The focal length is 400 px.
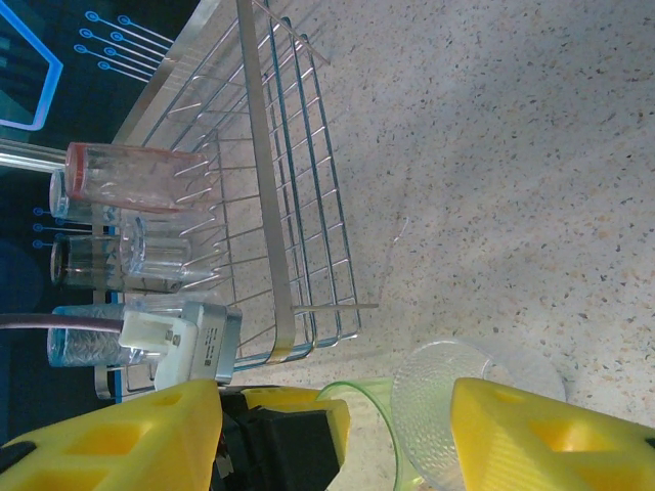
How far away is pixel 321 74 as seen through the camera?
0.390 m

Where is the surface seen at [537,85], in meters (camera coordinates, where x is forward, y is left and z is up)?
(0.241, -0.127, 0.100)

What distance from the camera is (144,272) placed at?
1.368 feet

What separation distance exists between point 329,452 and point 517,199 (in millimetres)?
187

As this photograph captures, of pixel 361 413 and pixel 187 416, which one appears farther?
pixel 361 413

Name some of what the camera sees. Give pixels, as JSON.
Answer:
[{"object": "clear cup", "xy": [428, 402]}]

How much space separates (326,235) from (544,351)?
200mm

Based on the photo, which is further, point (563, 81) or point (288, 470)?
point (563, 81)

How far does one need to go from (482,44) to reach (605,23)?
72 millimetres

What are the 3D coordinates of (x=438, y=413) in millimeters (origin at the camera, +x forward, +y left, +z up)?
(184, -51, -76)

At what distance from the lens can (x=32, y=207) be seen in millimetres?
841

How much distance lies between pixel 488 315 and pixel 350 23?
0.934 ft

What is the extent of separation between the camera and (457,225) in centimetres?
27.4

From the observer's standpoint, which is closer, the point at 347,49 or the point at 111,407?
the point at 111,407

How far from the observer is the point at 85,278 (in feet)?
1.506

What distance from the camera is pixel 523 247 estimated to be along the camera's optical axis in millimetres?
242

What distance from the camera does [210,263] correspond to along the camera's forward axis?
468 millimetres

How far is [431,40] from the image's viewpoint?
0.299m
